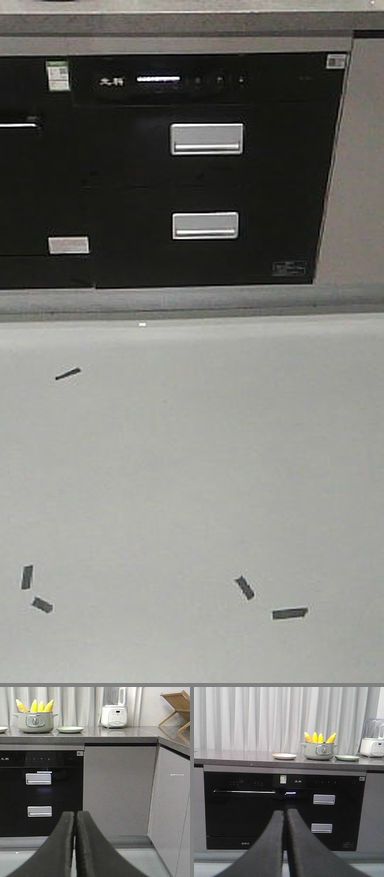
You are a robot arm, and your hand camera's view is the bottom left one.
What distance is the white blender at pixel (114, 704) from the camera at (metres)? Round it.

1.80

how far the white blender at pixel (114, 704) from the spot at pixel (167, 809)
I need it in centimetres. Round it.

94

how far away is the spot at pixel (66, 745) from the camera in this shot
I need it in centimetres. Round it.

138

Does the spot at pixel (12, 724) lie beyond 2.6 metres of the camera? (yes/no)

no

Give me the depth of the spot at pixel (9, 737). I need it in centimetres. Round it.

132

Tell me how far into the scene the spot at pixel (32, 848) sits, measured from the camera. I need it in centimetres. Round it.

161

